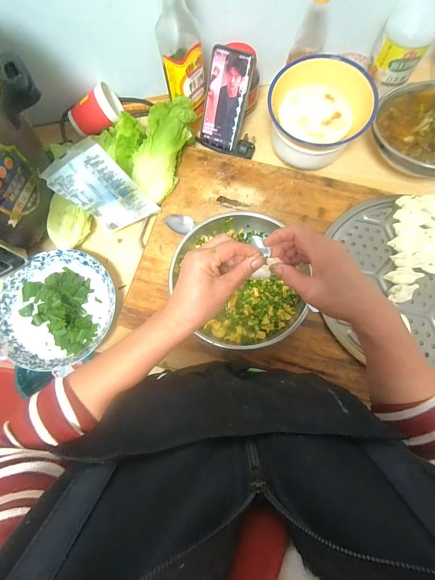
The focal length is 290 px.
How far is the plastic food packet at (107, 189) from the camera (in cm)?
47.8
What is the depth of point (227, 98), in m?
0.531
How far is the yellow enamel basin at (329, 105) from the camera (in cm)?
52.0
